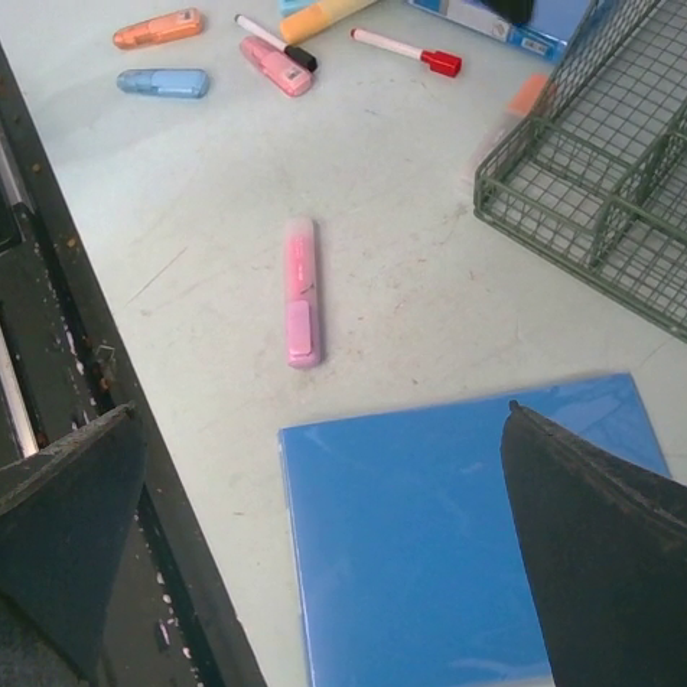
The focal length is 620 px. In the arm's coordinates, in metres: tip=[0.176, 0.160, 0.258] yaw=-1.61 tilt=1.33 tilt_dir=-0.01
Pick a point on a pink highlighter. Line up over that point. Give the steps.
Pink highlighter: at (303, 345)
Spot straight below the gripper: (381, 546)
Error right in the picture: about -0.047 m
Error up in the picture: about 0.131 m
Picture right, in the arm's axes = (cos(yaw), sin(yaw)) = (cos(-1.61), sin(-1.61)) = (-0.039, -0.999)
Picture up, in the arm's axes = (-sin(yaw), cos(yaw)) = (0.999, -0.039)
Move = error right * picture right + error up * picture up = -0.047 * (-0.039, -0.999) + 0.131 * (0.999, -0.039) = (0.133, 0.042) m
Target = tip + move = (0.176, 0.160) + (0.133, 0.042) = (0.309, 0.202) m
Length of the move = sqrt(0.133^2 + 0.042^2) = 0.139 m
Lined up already (within 0.02 m)? 0.139 >= 0.02, so no
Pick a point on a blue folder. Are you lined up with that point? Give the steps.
Blue folder: at (419, 609)
Spot straight below the gripper: (381, 546)
Error right in the picture: about 0.019 m
Error up in the picture: about -0.034 m
Picture right, in the arm's axes = (cos(yaw), sin(yaw)) = (cos(-1.61), sin(-1.61)) = (-0.039, -0.999)
Picture up, in the arm's axes = (-sin(yaw), cos(yaw)) = (0.999, -0.039)
Move = error right * picture right + error up * picture up = 0.019 * (-0.039, -0.999) + (-0.034) * (0.999, -0.039) = (-0.035, -0.018) m
Target = tip + move = (0.176, 0.160) + (-0.035, -0.018) = (0.141, 0.142) m
Length of the move = sqrt((-0.035)^2 + (-0.018)^2) = 0.039 m
Lined up (within 0.02 m)? 0.039 >= 0.02, so no
